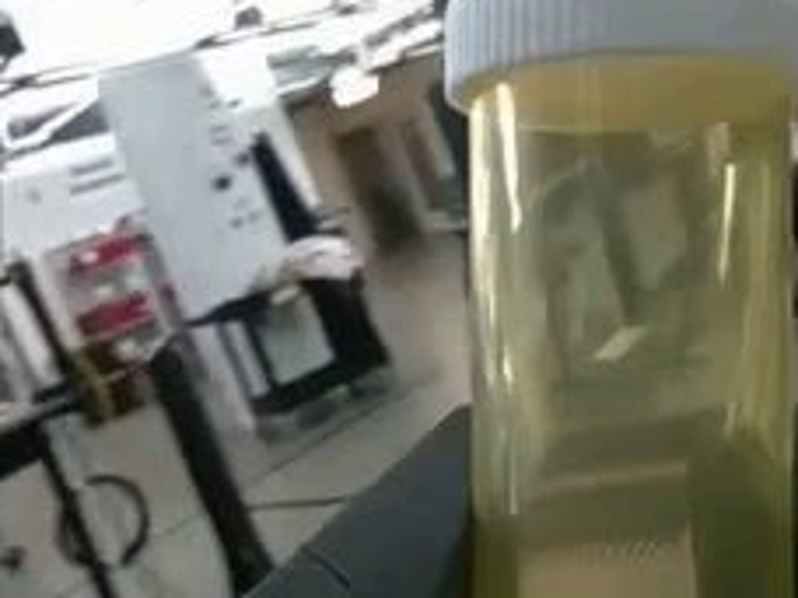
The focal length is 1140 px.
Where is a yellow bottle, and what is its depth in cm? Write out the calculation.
Location: (624, 57)
Edge pixels: (474, 416), (789, 416)
Span in the image = 789 - 474 = 315 px
Physical span ~ 2.3 cm
Distance = focal length * physical span / span in the image = 1140 * 2.3 / 315 = 8.3 cm
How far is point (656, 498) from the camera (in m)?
0.081
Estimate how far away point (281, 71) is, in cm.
520.7
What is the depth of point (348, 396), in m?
5.662
